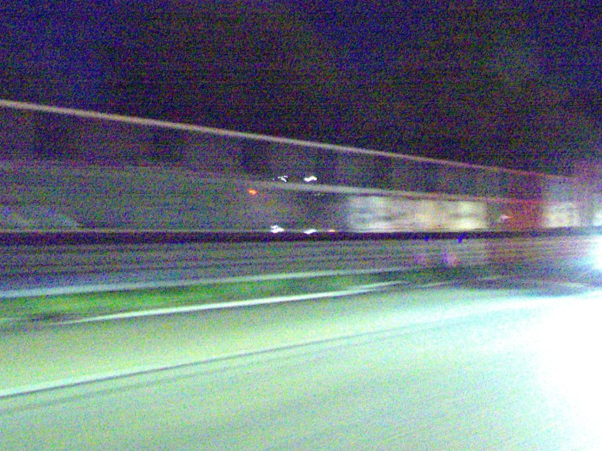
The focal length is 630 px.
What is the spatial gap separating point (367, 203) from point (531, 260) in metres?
5.97

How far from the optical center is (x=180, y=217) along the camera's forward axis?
43.9 feet

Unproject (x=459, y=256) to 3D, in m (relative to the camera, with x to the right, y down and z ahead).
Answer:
(4.33, 0.84, 17.98)

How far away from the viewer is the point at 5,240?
10546 mm

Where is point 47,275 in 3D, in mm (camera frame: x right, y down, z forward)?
(-4614, 872, 11083)

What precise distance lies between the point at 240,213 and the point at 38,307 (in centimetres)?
602

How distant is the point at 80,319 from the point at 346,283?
6.59 meters

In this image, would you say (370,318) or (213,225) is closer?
(370,318)

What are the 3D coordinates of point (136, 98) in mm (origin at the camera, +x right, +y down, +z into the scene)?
(-5464, -4073, 20495)

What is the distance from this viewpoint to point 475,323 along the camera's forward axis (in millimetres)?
9939

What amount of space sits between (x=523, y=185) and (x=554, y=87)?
757cm

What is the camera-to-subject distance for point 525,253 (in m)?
21.0

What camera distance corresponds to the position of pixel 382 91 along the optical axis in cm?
2415

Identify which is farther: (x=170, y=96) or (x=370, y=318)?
(x=170, y=96)

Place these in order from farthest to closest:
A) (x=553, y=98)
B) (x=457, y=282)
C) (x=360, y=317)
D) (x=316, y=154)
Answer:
(x=553, y=98) > (x=316, y=154) > (x=457, y=282) > (x=360, y=317)

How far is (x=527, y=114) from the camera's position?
1195 inches

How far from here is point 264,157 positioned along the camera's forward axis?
19742mm

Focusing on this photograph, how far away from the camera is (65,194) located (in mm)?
11443

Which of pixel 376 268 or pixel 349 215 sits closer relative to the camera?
pixel 376 268

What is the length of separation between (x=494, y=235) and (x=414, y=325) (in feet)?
48.4

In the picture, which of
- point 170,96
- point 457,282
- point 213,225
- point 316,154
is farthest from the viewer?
point 316,154

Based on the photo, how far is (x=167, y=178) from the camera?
42.9 feet

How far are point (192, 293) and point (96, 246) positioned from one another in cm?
220
